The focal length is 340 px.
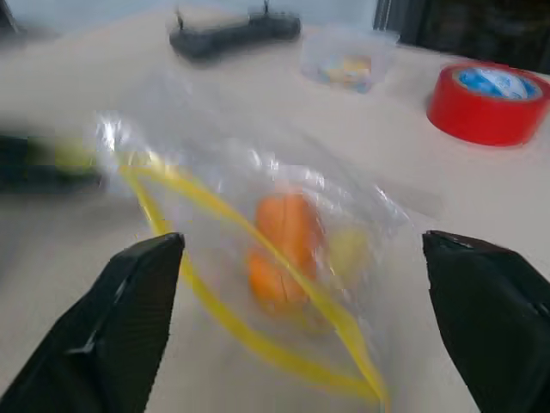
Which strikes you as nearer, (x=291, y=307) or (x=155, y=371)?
(x=155, y=371)

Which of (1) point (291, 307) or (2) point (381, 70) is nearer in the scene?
(1) point (291, 307)

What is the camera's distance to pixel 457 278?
0.078 metres

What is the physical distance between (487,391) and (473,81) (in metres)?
0.360

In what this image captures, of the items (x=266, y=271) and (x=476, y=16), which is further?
(x=476, y=16)

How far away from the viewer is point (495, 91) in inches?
12.94

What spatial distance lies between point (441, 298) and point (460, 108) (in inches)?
11.73

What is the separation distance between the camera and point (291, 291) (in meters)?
0.180

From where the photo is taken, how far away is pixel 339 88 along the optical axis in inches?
15.47

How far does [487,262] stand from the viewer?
7.0 centimetres

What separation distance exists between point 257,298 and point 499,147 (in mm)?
289

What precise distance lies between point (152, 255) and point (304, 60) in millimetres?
400

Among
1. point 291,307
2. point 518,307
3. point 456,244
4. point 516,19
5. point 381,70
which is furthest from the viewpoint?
point 516,19

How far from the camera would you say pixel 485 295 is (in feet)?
0.219

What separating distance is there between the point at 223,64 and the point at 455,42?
2.439 ft

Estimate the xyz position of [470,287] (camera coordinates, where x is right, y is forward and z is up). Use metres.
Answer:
(0.043, 0.072, -0.017)

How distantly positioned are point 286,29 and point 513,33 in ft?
2.344

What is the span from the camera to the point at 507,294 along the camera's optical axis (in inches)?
2.45

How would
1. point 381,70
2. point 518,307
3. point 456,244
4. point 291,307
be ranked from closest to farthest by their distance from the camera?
point 518,307 → point 456,244 → point 291,307 → point 381,70

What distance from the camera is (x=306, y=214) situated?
0.695ft

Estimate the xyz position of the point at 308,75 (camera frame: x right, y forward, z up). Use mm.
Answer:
(45, 416, 163)

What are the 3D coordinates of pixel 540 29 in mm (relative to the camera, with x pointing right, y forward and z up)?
(683, 847, 452)

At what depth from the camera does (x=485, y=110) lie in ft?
1.028
